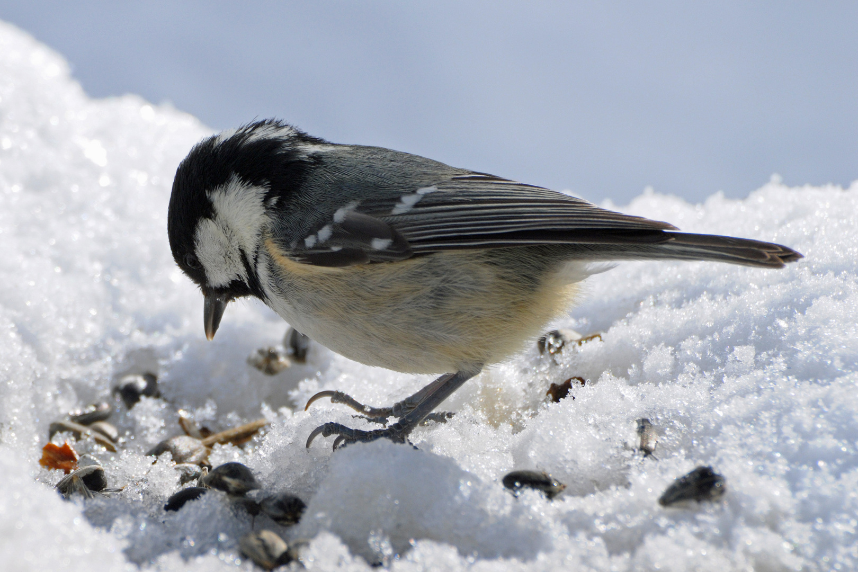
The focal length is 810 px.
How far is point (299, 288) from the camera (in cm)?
14.6
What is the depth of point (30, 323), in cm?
18.4
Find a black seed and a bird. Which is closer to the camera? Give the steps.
Black seed: at (695, 487), depth ≈ 11.1 cm
Bird: at (399, 256), depth ≈ 14.3 cm
Comparison: 11.1 < 14.3
Closer to the camera: black seed
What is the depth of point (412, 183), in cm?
15.4
